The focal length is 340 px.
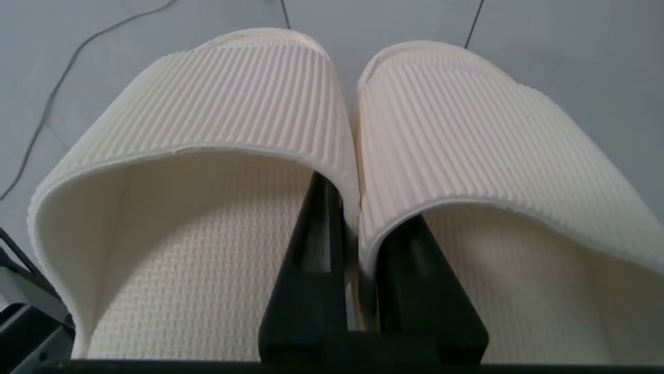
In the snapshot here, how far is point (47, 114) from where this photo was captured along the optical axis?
0.860 m

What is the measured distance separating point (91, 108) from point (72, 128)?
2.61 inches

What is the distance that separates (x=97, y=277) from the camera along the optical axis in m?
0.111

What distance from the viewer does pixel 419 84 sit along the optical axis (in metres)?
0.127

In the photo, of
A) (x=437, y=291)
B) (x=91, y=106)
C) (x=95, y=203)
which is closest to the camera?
(x=437, y=291)

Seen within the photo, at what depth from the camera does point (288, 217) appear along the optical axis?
12.7 cm

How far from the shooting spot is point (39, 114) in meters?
0.869

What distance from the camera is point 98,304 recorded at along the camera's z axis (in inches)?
4.29

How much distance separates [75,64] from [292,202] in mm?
1067

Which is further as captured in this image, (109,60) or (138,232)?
(109,60)

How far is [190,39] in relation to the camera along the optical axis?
87.8cm

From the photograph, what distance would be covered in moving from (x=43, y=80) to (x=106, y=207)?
1.082 m

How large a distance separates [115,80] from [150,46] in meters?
0.126

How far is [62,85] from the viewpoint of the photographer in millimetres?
881

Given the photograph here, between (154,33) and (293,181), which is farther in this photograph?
(154,33)

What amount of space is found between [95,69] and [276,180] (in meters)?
0.998

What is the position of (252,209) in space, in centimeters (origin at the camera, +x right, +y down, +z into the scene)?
(-2.8, 0.9, 12.7)

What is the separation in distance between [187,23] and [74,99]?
34.5cm

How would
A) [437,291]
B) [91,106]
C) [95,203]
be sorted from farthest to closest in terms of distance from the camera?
[91,106] > [95,203] > [437,291]

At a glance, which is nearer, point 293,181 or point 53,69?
point 293,181

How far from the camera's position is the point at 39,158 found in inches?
32.44

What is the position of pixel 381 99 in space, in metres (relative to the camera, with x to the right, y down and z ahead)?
(0.020, -0.032, 0.127)

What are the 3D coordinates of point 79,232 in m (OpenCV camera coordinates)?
(-0.077, 0.014, 0.105)
